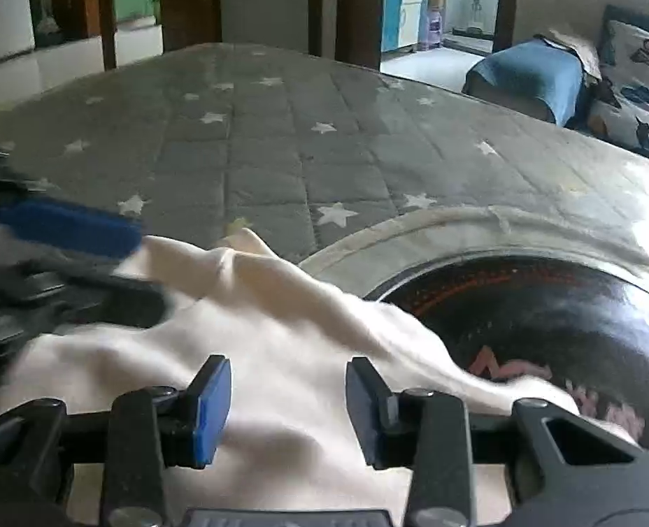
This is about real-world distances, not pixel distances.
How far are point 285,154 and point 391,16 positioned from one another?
9.436ft

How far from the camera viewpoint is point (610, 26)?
56.00 inches

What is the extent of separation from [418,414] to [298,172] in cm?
29.3

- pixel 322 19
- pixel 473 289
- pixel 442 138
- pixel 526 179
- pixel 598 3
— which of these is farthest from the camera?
pixel 322 19

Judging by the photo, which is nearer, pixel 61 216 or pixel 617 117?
pixel 61 216

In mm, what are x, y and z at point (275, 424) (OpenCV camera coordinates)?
(-15, 52, 161)

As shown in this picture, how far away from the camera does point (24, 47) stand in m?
3.28

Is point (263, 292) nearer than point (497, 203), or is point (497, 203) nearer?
point (263, 292)

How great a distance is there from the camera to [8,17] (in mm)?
3043

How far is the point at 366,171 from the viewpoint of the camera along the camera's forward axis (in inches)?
14.89

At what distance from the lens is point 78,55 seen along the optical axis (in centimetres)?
318.5

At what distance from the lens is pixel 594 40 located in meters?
1.59

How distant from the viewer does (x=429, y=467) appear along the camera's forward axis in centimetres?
7.2

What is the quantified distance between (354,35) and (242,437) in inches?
95.97

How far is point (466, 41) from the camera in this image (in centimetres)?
366.2

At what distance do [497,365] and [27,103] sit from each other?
54.5cm

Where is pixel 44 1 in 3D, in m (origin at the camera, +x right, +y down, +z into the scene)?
(-2.386, -2.260, 3.577)
